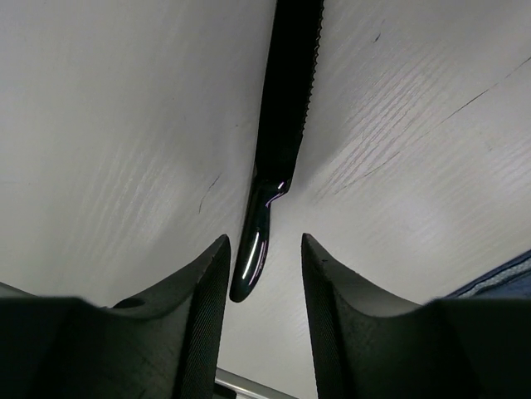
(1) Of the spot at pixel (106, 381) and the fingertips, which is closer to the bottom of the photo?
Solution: The spot at pixel (106, 381)
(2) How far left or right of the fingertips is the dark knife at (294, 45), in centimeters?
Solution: 1.1 cm right
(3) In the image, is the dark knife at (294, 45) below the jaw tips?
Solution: No
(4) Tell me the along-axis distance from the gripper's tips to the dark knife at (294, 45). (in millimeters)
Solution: About 36 mm
